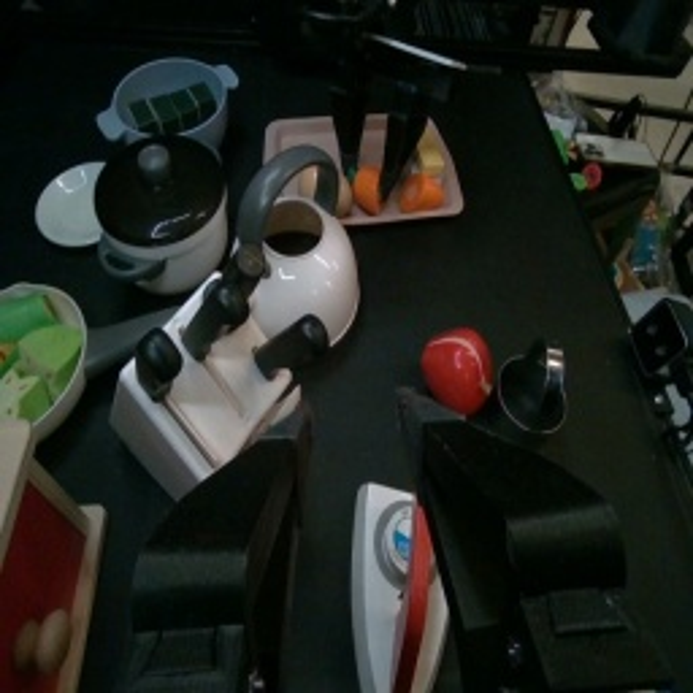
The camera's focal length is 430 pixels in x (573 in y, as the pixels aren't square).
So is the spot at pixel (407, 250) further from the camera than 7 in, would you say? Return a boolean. True
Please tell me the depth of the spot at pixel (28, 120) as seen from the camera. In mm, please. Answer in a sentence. Seen from the camera, the spot at pixel (28, 120) lies at a depth of 460 mm.
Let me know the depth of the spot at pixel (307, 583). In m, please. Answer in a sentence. Measured from the camera, the spot at pixel (307, 583) is 0.282 m away.
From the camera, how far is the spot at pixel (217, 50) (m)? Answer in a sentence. Looking through the camera, the spot at pixel (217, 50) is about 0.543 m away.
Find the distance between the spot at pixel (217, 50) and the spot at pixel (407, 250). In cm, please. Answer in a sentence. The distance from the spot at pixel (217, 50) to the spot at pixel (407, 250) is 33.8 cm.
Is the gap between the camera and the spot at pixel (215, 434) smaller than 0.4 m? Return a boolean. True
